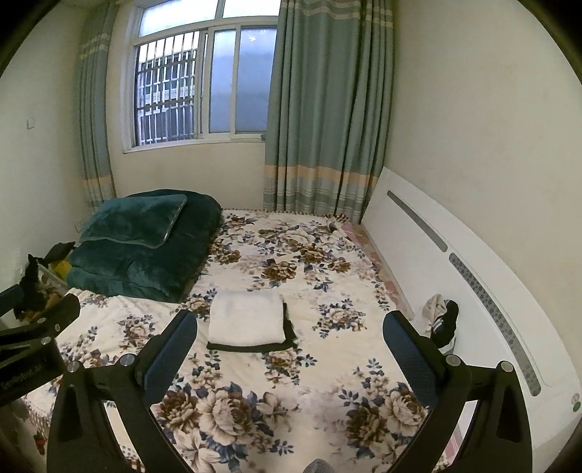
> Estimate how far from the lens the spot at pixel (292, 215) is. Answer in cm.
Around 144.3 centimetres.
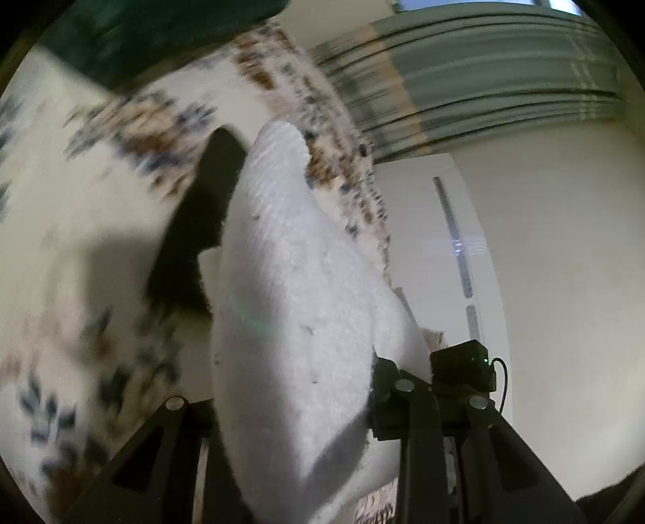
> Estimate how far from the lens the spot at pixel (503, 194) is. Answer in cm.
Around 93.6 centimetres.
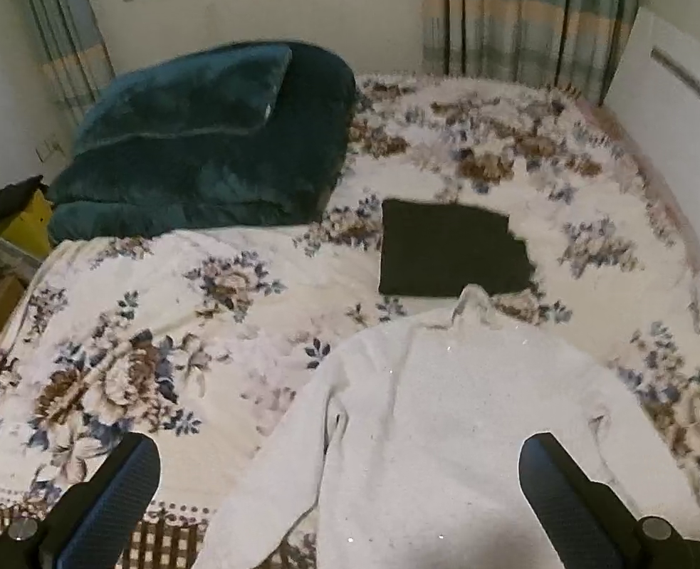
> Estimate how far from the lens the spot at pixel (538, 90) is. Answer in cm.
Around 128.1 centimetres.
